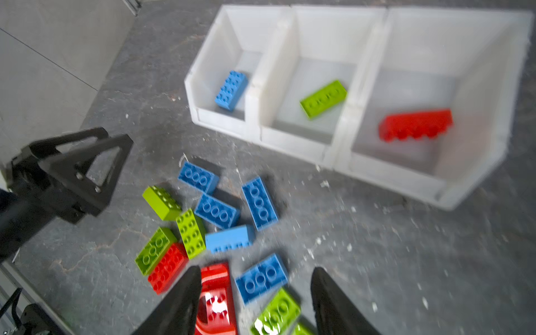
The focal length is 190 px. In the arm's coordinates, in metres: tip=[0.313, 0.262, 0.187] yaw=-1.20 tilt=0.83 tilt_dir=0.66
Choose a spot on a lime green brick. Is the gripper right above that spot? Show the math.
Lime green brick: at (149, 257)
Where the gripper would land: (293, 248)
Offset right in the picture ~ -0.223 m
Offset up in the picture ~ -0.015 m
Picture right, in the arm's axes = (cos(yaw), sin(yaw)) = (cos(-1.20), sin(-1.20)) = (0.362, -0.932)
Picture up, in the arm's axes = (-sin(yaw), cos(yaw)) = (0.932, 0.362)
Move = offset right * picture right + offset up * picture up = -0.223 * (0.362, -0.932) + (-0.015) * (0.932, 0.362) = (-0.095, 0.202) m
Goal = tip + move = (0.313, 0.262) + (-0.095, 0.202) = (0.218, 0.464) m
Length of the move = sqrt((-0.095)**2 + 0.202**2) = 0.223 m
Lined up (within 0.02 m)? 0.223 >= 0.02, so no
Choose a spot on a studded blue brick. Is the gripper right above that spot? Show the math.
Studded blue brick: at (235, 84)
Where the gripper would land: (293, 248)
Offset right in the picture ~ -0.081 m
Offset up in the picture ~ 0.249 m
Picture right, in the arm's axes = (cos(yaw), sin(yaw)) = (cos(-1.20), sin(-1.20)) = (0.362, -0.932)
Picture up, in the arm's axes = (-sin(yaw), cos(yaw)) = (0.932, 0.362)
Move = offset right * picture right + offset up * picture up = -0.081 * (0.362, -0.932) + 0.249 * (0.932, 0.362) = (0.203, 0.166) m
Goal = tip + move = (0.313, 0.262) + (0.203, 0.166) = (0.516, 0.428) m
Length of the move = sqrt(0.203**2 + 0.166**2) = 0.262 m
Lined up (within 0.02 m)? 0.262 >= 0.02, so no
